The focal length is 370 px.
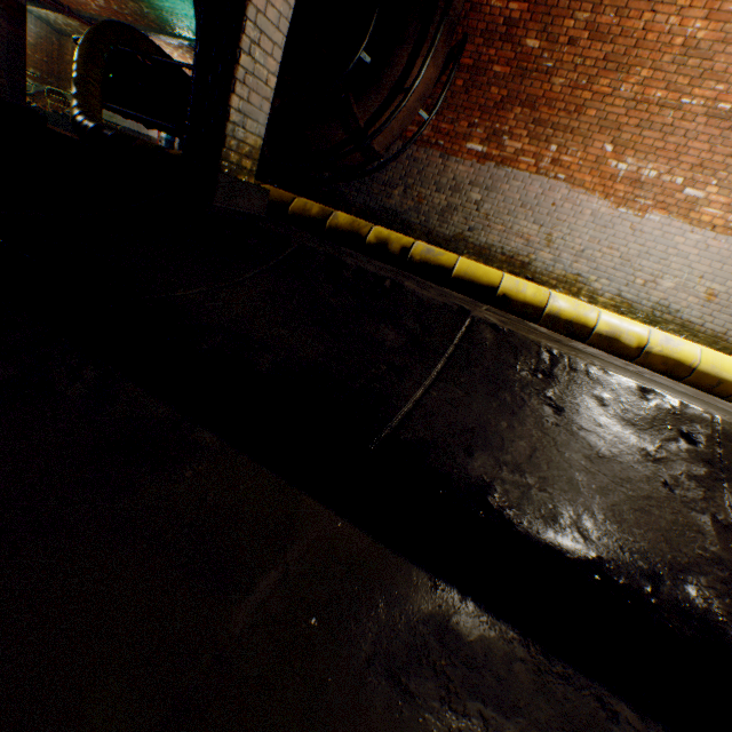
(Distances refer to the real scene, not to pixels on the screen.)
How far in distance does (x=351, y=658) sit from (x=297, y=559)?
23 cm

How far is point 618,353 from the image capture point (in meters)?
3.58

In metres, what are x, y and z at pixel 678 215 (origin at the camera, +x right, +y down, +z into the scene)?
(4.79, -2.31, 5.61)

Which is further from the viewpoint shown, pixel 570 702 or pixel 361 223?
pixel 361 223

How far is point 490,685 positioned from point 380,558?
1.11 feet

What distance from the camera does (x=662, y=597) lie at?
3.26 ft

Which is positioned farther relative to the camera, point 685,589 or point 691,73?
point 691,73

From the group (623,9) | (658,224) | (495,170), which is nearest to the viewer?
(623,9)

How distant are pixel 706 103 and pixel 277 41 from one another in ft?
19.4

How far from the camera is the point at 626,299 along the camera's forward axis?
6117mm

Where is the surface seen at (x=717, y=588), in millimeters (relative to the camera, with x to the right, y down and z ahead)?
(1052, 665, 1095)

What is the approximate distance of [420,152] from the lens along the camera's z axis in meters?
6.91

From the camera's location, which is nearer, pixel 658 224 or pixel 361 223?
pixel 361 223

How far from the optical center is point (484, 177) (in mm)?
6574

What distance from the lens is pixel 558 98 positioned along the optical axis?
5.78m

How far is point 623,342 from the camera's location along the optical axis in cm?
351

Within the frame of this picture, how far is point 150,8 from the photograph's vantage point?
13164 millimetres

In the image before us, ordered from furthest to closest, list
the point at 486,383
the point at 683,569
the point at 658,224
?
the point at 658,224
the point at 486,383
the point at 683,569

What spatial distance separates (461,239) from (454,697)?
7143mm

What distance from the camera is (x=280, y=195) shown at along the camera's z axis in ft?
13.6

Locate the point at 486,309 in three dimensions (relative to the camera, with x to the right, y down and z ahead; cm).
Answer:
(86, -40, 262)

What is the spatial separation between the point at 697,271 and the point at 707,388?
3.28 meters

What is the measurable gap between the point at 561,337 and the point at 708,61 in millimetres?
5405
